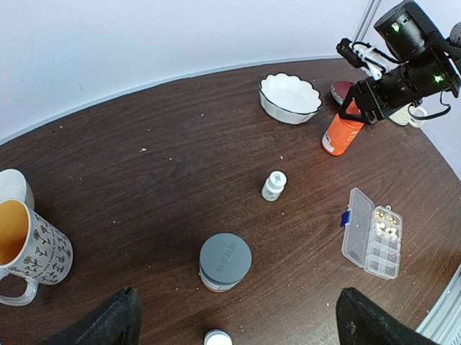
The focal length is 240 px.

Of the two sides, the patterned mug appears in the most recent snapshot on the left.
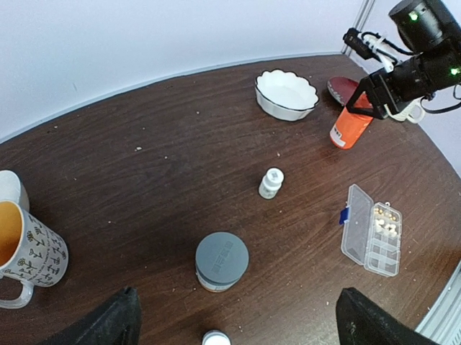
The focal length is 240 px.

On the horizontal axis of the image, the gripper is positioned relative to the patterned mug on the right.
